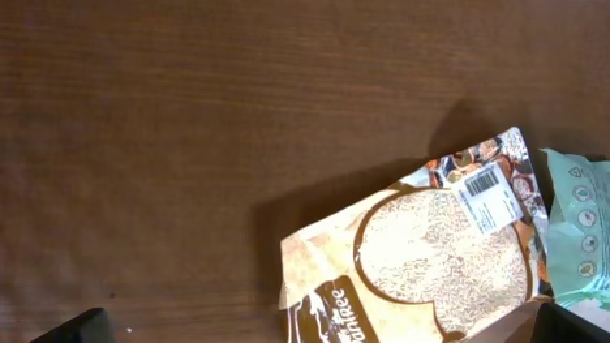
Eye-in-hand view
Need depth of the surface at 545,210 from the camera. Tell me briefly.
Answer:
I'd estimate 32.3 cm.
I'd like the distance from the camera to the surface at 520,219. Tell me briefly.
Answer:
32.3 cm, roughly.
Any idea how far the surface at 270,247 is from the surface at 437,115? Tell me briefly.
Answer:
Estimated: 16.9 cm.
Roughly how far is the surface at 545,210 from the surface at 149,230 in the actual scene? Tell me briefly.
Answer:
Straight line: 30.5 cm.
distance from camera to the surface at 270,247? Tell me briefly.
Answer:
Looks like 32.7 cm.
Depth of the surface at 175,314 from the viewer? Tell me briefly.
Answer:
Roughly 32.1 cm from the viewpoint.
